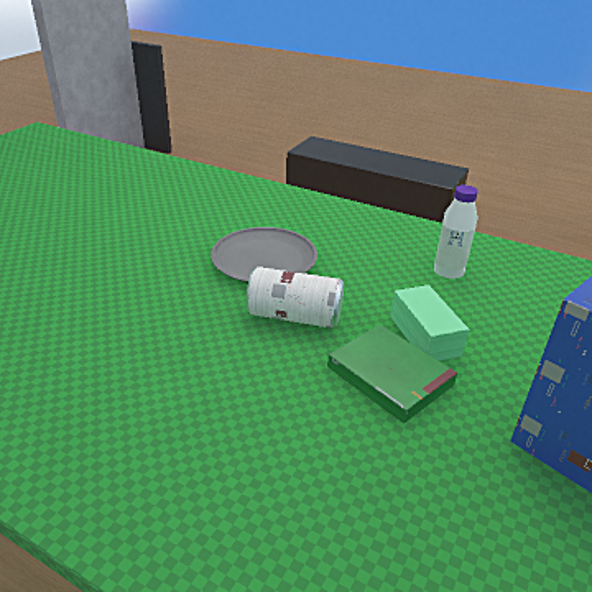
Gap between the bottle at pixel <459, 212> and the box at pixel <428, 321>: 9.9cm
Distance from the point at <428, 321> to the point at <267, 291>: 20.6cm
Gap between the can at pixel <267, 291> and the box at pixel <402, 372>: 3.6cm
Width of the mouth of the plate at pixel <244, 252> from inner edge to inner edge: 15.8cm
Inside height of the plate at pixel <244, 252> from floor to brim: 1.1cm
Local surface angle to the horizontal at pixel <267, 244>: 2°
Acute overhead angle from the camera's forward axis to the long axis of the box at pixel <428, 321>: 19°
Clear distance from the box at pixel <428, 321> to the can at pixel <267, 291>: 6.7cm
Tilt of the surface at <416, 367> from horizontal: 0°
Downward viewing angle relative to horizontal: 36°
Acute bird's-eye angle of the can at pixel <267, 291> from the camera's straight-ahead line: 78°
